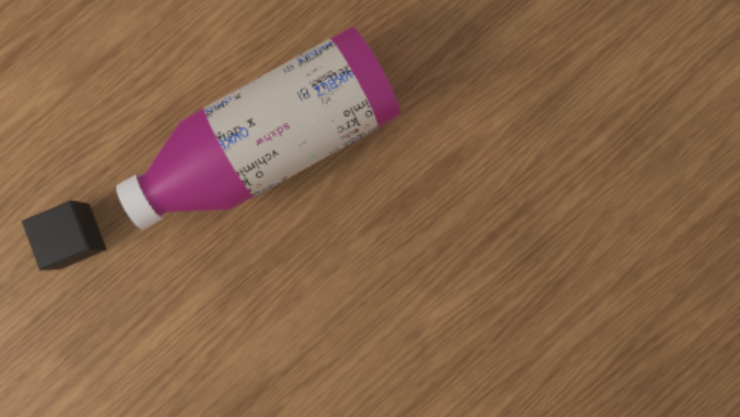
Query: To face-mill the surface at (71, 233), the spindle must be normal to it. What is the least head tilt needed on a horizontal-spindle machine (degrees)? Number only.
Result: 89
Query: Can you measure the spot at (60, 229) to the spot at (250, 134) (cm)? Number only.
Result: 13
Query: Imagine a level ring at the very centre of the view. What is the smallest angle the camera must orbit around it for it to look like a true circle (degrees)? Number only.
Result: 3
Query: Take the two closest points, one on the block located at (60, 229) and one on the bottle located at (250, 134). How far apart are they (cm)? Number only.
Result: 3
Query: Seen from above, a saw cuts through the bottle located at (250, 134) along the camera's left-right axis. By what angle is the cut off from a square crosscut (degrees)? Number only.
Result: 57
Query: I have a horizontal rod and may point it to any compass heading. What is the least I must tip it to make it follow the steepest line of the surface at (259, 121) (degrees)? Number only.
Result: 1
